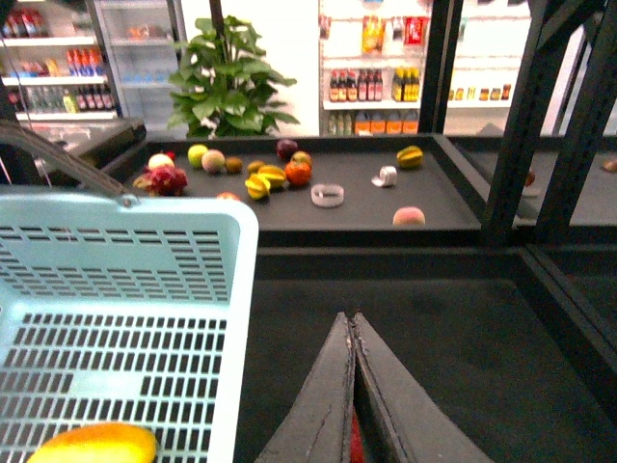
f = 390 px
(1) How far laterally do the gripper fingers have to travel to be aligned with the mango?
[A] 22.3 centimeters right
[B] 22.3 centimeters left
Solution: B
(2) Along the approach axis only, how far from the fingertips to the mango?
[A] 25.5 centimeters
[B] 15.1 centimeters
Solution: B
(3) What is the up/down distance the TCP must travel in the tool frame to align with the mango?
[A] 30.4 centimeters down
[B] 30.4 centimeters up
Solution: A
